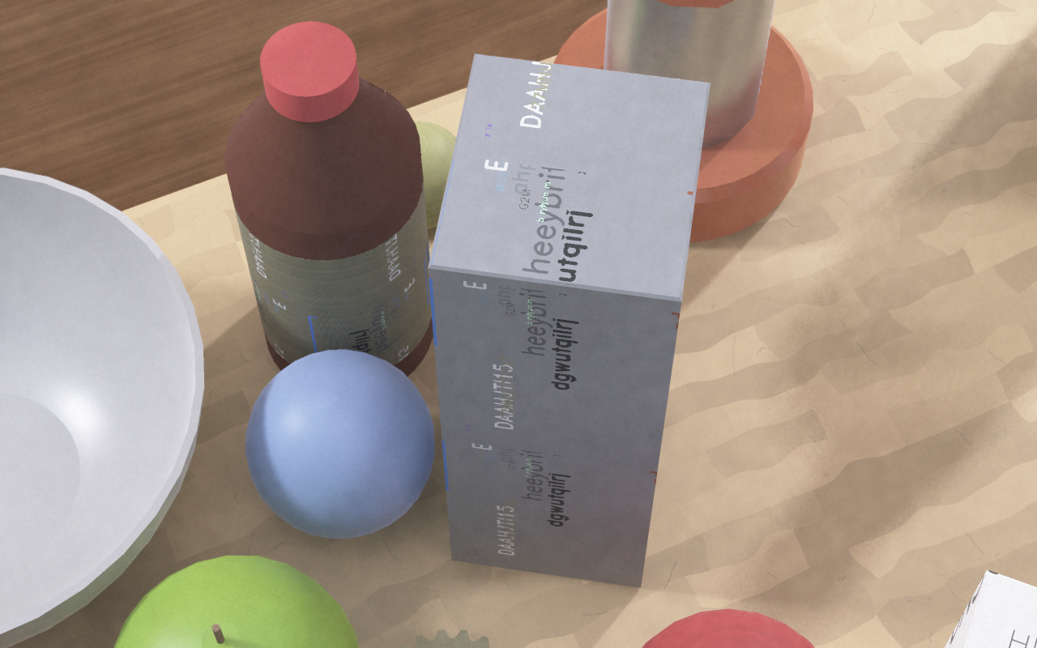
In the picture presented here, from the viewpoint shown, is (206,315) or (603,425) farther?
(206,315)

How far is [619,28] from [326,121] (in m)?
0.143

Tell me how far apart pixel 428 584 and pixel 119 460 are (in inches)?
4.83

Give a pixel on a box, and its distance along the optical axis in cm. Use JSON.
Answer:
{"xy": [561, 310], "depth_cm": 50.1}

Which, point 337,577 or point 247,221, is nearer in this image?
point 247,221

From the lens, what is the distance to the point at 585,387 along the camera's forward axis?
53.6 centimetres

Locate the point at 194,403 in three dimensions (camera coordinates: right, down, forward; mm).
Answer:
(-108, 27, 612)

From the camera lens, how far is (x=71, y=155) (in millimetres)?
1214

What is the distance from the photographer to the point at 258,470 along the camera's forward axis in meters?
0.630

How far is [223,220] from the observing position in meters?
0.738

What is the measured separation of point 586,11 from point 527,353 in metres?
0.838

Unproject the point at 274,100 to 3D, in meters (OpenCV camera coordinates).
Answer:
(-0.077, -0.070, 0.575)

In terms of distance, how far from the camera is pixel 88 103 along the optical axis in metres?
1.180

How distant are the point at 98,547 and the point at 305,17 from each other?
620 mm

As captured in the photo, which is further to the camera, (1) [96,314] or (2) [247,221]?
(1) [96,314]

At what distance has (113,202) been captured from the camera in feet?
4.173

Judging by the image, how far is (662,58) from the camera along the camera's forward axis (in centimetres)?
66.8

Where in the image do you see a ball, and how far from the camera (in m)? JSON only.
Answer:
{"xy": [340, 444], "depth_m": 0.615}

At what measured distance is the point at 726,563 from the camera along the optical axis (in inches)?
26.01
